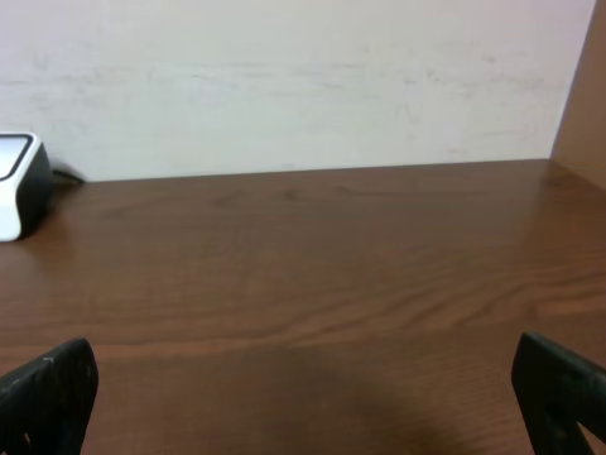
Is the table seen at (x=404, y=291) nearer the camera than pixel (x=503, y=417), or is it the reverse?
Pixel (x=503, y=417).

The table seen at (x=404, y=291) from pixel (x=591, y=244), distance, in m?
Around 0.236 m.

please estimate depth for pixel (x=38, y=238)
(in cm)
Around 43.8 cm.

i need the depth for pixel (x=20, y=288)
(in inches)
Around 14.4 in.

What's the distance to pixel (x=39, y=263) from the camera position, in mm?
Around 400 mm.

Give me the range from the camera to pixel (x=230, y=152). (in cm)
Around 57.1 cm.

